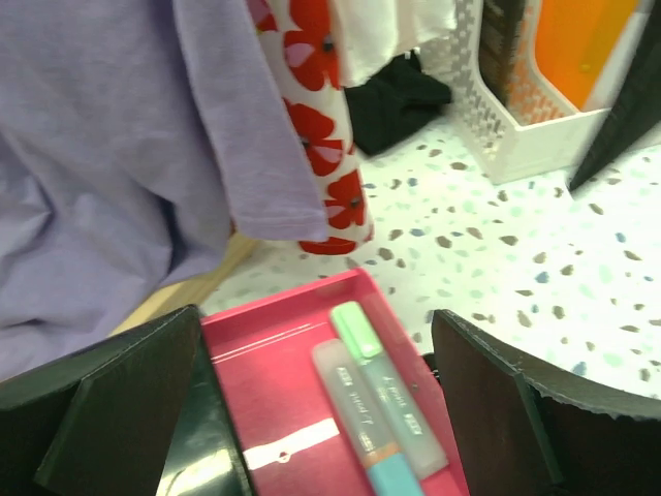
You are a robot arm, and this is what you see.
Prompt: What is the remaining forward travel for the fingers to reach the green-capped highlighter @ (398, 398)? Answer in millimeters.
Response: 15 mm or so.

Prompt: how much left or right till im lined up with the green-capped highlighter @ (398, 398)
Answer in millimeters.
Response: Close to 45 mm to the right.

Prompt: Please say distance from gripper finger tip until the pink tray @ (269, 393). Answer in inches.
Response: About 4.9 in straight-line.

